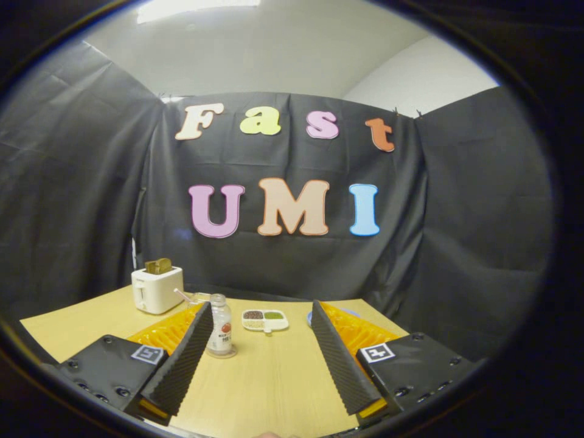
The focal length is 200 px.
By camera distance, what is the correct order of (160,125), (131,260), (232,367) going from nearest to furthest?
(232,367)
(131,260)
(160,125)

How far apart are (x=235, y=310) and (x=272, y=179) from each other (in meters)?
0.690

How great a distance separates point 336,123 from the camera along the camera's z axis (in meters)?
1.027

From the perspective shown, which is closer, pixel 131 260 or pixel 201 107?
pixel 131 260

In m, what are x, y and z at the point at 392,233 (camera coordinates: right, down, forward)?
(0.508, 0.079, 0.912)

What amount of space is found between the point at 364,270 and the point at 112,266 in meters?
1.273

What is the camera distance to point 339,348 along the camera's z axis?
0.249 ft

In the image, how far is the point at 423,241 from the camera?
0.913 metres

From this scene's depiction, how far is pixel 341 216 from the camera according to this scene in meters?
0.951

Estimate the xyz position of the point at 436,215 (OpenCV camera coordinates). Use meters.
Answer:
(0.781, -0.030, 0.865)

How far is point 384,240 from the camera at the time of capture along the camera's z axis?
2.989 ft

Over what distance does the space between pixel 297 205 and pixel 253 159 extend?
356mm

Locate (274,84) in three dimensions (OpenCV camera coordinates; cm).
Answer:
(-8.5, -108.4, 108.5)

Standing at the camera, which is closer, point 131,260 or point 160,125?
point 131,260

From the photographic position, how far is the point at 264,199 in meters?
0.942

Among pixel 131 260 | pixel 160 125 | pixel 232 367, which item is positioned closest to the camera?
pixel 232 367

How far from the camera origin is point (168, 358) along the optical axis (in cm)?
5.4

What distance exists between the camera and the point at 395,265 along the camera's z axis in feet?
2.959

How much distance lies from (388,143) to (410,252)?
722 mm

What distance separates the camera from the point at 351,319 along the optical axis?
0.106 metres

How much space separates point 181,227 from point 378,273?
104.7 centimetres

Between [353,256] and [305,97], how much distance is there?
111.7 cm
